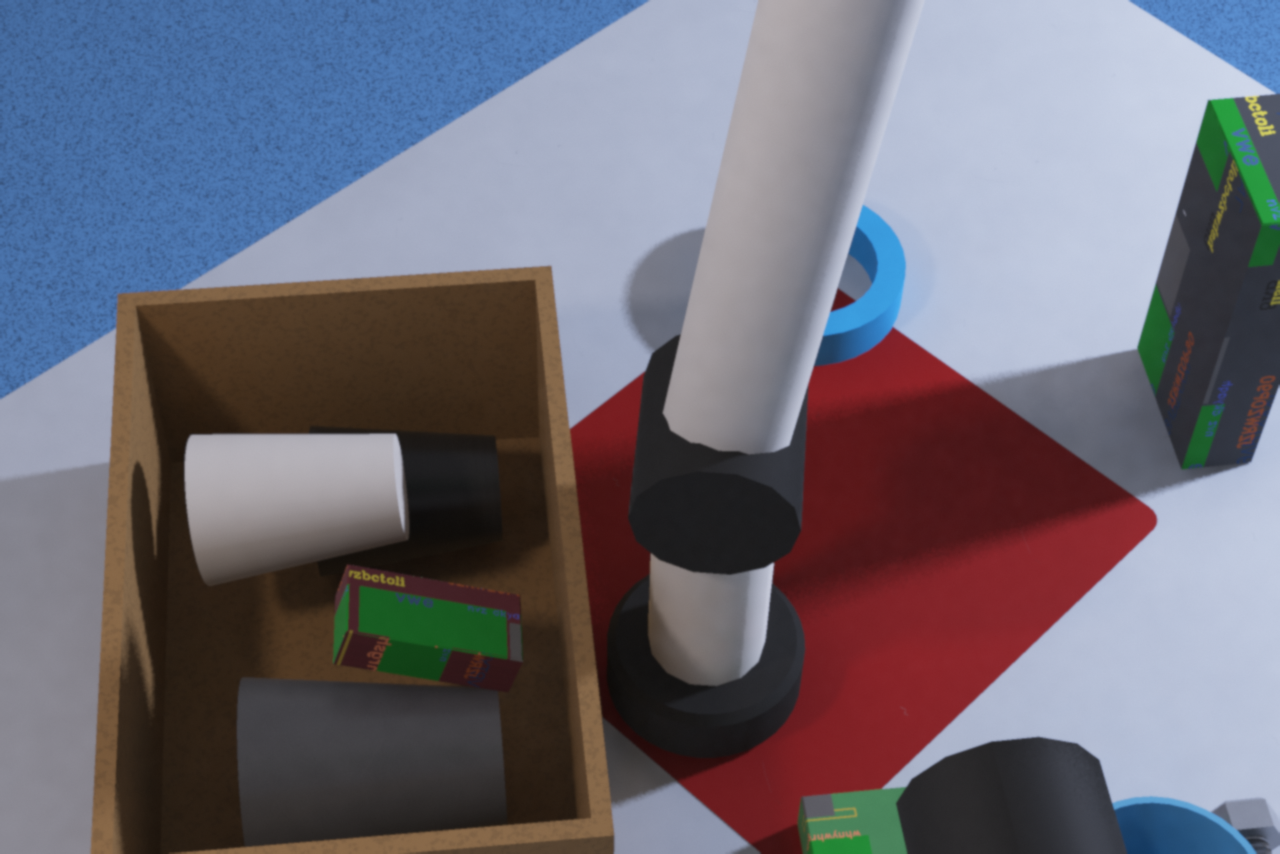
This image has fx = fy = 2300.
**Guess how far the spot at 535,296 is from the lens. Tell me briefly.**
Estimated at 107.9cm.

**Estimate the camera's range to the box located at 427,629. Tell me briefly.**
Roughly 96.9cm.

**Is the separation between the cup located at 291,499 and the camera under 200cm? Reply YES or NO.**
YES

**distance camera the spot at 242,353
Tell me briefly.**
About 108.8cm from the camera.

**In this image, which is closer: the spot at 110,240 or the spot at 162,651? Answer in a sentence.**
The spot at 162,651 is closest.

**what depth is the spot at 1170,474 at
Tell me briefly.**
Roughly 115.7cm from the viewpoint.

